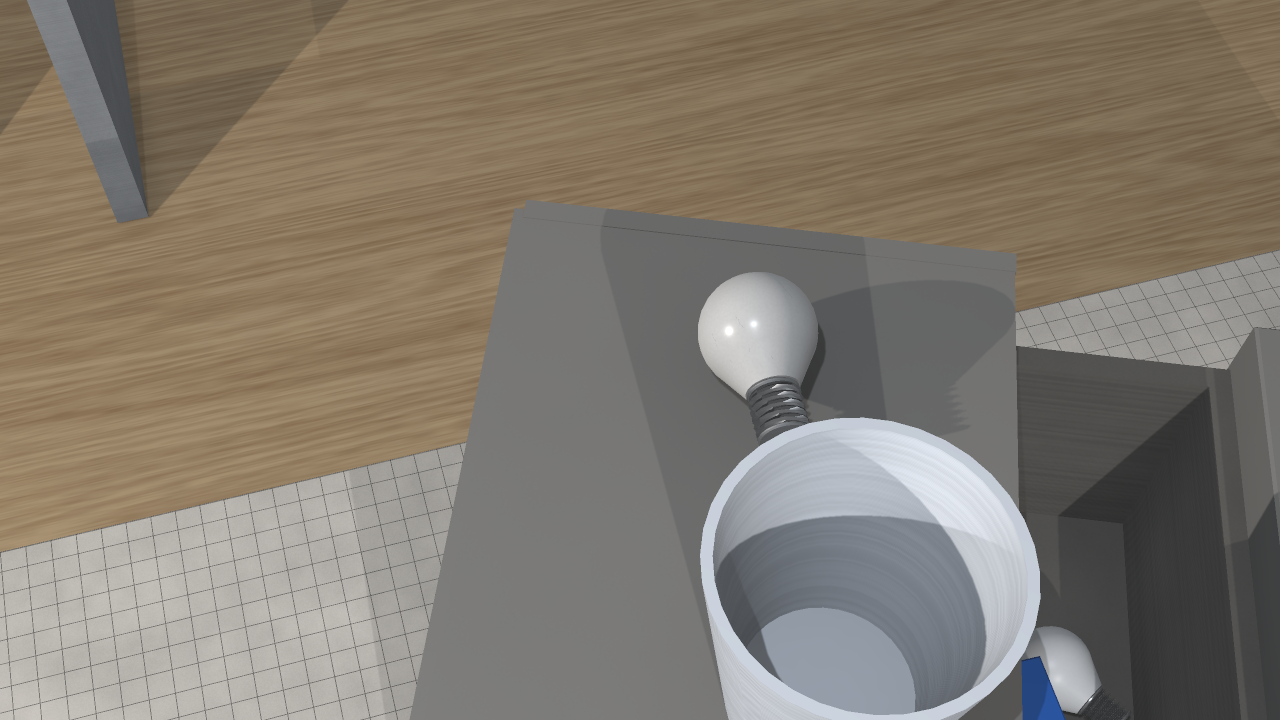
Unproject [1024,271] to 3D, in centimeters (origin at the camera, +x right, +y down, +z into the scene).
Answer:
(52.2, -12.0, 212.6)

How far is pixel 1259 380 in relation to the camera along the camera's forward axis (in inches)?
20.48

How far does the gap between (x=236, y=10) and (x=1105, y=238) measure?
1311 millimetres

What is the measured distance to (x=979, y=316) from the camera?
1.697ft

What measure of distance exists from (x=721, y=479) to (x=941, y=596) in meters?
0.088

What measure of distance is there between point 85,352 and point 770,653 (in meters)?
1.738

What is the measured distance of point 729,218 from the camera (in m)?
2.161

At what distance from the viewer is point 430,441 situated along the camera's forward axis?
1.955 meters

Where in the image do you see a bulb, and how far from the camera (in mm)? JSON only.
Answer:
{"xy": [761, 346], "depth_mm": 470}

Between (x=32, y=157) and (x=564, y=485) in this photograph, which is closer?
(x=564, y=485)

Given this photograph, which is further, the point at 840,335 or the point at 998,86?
the point at 998,86

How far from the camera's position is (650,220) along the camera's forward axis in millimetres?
535

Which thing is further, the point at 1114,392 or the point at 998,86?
the point at 998,86

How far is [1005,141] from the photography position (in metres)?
2.252

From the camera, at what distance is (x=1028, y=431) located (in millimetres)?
584

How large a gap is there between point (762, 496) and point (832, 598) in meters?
0.066

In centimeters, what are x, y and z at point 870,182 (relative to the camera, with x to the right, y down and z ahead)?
(32.4, -25.0, 220.3)

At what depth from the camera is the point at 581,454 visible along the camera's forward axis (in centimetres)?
48.5
